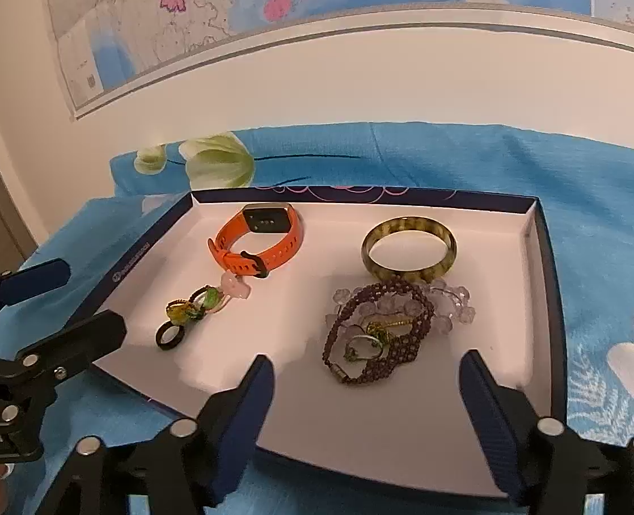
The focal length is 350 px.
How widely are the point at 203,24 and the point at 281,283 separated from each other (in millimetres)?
313

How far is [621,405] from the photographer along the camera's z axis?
0.106 m

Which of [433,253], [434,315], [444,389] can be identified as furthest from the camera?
[433,253]

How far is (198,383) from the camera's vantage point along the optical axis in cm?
18.2

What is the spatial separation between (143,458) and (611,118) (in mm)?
363

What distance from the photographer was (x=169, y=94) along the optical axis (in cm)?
40.0

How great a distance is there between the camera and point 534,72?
0.217 m

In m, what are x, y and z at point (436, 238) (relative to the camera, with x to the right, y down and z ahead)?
(0.082, -0.014, 0.230)

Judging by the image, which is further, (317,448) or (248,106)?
(248,106)

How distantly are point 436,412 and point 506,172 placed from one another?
0.709 ft

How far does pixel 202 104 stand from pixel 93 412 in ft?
1.165

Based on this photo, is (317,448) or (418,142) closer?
(317,448)

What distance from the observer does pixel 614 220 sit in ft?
0.709

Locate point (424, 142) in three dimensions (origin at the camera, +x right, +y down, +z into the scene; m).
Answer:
(0.092, -0.103, 0.284)

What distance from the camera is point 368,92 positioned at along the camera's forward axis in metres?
0.299

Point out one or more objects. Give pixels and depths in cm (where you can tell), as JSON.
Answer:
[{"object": "orange smartwatch", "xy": [257, 238], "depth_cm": 27.7}, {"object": "brown mottled bangle", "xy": [409, 249]}, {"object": "black ring", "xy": [169, 336]}]

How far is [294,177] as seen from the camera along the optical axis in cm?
36.3

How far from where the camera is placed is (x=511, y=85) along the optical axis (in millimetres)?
234
